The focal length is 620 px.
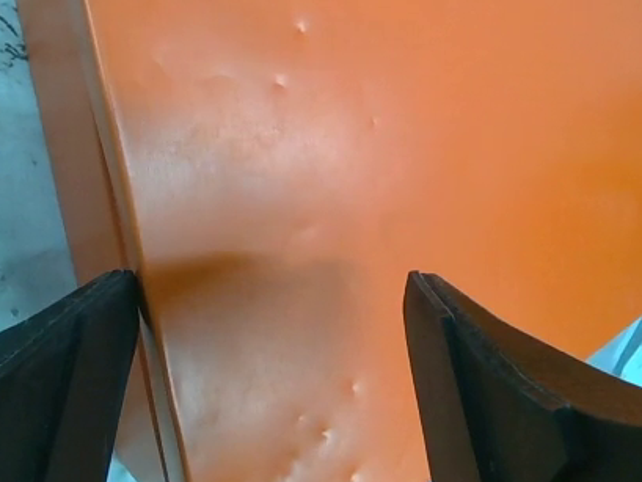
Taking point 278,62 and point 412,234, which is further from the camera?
point 412,234

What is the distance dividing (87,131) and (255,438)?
0.091 metres

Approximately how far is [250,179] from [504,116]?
102mm

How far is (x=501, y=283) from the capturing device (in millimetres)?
225

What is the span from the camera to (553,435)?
6.8 cm

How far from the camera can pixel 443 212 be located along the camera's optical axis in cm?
20.1

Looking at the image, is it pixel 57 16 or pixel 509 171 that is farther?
pixel 509 171

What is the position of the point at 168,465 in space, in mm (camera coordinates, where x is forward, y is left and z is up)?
(162, 40, -58)

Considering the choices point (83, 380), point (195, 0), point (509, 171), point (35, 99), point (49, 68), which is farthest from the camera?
point (509, 171)

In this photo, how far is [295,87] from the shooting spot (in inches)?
6.16

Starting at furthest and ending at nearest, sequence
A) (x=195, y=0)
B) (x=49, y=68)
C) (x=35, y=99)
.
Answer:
(x=35, y=99) > (x=49, y=68) > (x=195, y=0)

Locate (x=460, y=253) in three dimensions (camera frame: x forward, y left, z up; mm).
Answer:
(209, -47, -4)

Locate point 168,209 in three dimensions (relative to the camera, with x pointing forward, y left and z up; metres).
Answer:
(0.143, 0.036, 0.007)

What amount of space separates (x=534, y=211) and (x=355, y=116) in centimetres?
9.5

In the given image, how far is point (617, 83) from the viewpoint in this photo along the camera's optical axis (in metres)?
0.254

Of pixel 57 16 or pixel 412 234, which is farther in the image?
pixel 412 234

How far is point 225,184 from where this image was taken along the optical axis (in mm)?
150

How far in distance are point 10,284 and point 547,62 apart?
0.197 metres

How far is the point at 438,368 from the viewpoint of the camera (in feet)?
0.391

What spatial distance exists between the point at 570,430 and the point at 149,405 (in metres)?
0.122

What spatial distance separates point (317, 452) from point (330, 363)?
0.026 m

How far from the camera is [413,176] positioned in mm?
190

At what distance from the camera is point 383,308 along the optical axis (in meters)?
0.191
